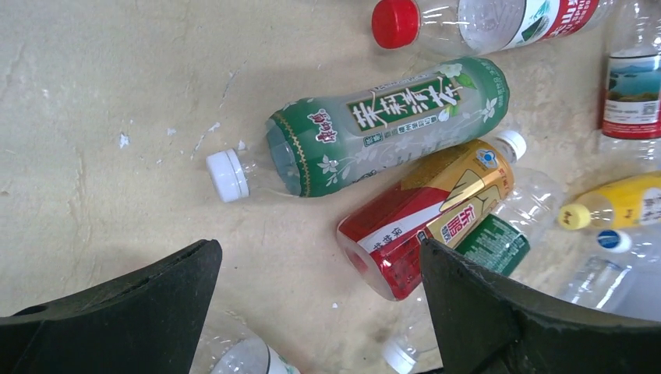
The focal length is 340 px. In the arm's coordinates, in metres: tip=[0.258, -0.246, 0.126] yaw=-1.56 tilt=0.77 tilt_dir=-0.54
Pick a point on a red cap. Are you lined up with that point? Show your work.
Red cap: pixel (395, 19)
Where the gripper would land if lowered vertically: (255, 193)
Offset right in the picture ≈ 0.083 m
Offset up in the picture ≈ 0.118 m
Picture right, in the arm's axes = (cos(yaw), sin(yaw)) = (cos(-1.56), sin(-1.56)) = (0.011, -1.000)
Picture up, in the arm's axes = (-sin(yaw), cos(yaw)) = (1.000, 0.011)
Move = offset right * picture right + offset up * picture up = 0.083 * (0.011, -1.000) + 0.118 * (1.000, 0.011) = (0.119, -0.082) m
Goal = tip + move = (0.258, -0.246) + (0.119, -0.082) = (0.377, -0.328) m
Distance to move = sqrt(0.119^2 + (-0.082)^2) = 0.145 m
Lined up (within 0.02 m)? 0.145 >= 0.02, so no
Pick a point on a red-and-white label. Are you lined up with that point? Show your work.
Red-and-white label: pixel (632, 108)
Where the gripper would land if lowered vertically: (255, 193)
Offset right in the picture ≈ 0.403 m
Offset up in the picture ≈ 0.069 m
Picture right, in the arm's axes = (cos(yaw), sin(yaw)) = (cos(-1.56), sin(-1.56)) = (0.011, -1.000)
Picture up, in the arm's axes = (-sin(yaw), cos(yaw)) = (1.000, 0.011)
Move = offset right * picture right + offset up * picture up = 0.403 * (0.011, -1.000) + 0.069 * (1.000, 0.011) = (0.073, -0.402) m
Goal = tip + move = (0.258, -0.246) + (0.073, -0.402) = (0.331, -0.648) m
Distance to move = sqrt(0.073^2 + (-0.402)^2) = 0.409 m
Lined up (within 0.02 m)? 0.409 >= 0.02, so no
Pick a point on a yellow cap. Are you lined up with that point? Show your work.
Yellow cap: pixel (574, 218)
Where the gripper would land if lowered vertically: (255, 193)
Offset right in the picture ≈ 0.367 m
Offset up in the picture ≈ -0.058 m
Picture right, in the arm's axes = (cos(yaw), sin(yaw)) = (cos(-1.56), sin(-1.56)) = (0.011, -1.000)
Picture up, in the arm's axes = (-sin(yaw), cos(yaw)) = (1.000, 0.011)
Move = offset right * picture right + offset up * picture up = 0.367 * (0.011, -1.000) + (-0.058) * (1.000, 0.011) = (-0.054, -0.368) m
Goal = tip + move = (0.258, -0.246) + (-0.054, -0.368) = (0.204, -0.614) m
Distance to move = sqrt((-0.054)^2 + (-0.368)^2) = 0.372 m
Lined up (within 0.02 m)? 0.372 >= 0.02, so no
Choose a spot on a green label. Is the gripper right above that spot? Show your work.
Green label: pixel (494, 245)
Where the gripper would land if lowered vertically: (255, 193)
Offset right in the picture ≈ 0.194 m
Offset up in the picture ≈ -0.053 m
Picture right, in the arm's axes = (cos(yaw), sin(yaw)) = (cos(-1.56), sin(-1.56)) = (0.011, -1.000)
Picture up, in the arm's axes = (-sin(yaw), cos(yaw)) = (1.000, 0.011)
Move = offset right * picture right + offset up * picture up = 0.194 * (0.011, -1.000) + (-0.053) * (1.000, 0.011) = (-0.051, -0.195) m
Goal = tip + move = (0.258, -0.246) + (-0.051, -0.195) = (0.207, -0.441) m
Distance to move = sqrt((-0.051)^2 + (-0.195)^2) = 0.202 m
Lined up (within 0.02 m)? 0.202 >= 0.02, so no
